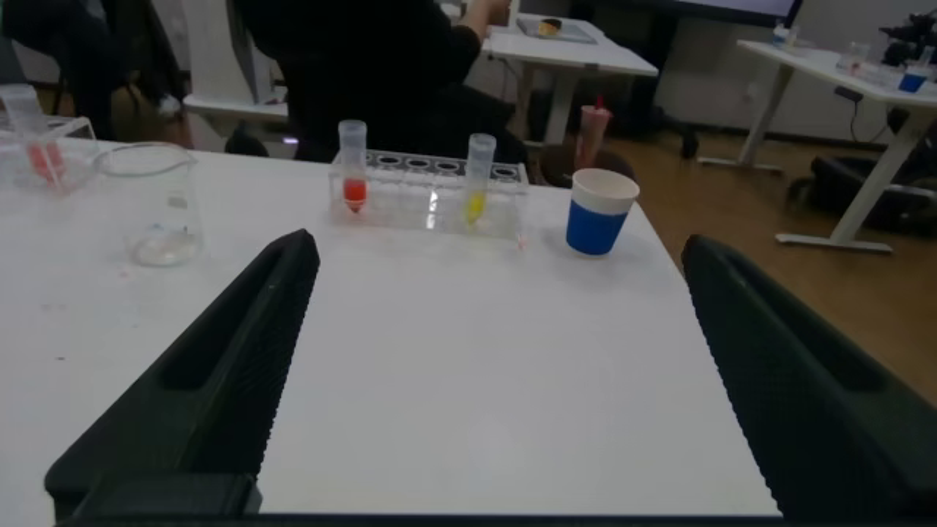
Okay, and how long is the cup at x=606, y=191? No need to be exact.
11 cm.
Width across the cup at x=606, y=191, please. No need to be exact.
6 cm.
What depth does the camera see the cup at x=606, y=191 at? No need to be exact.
58 cm.
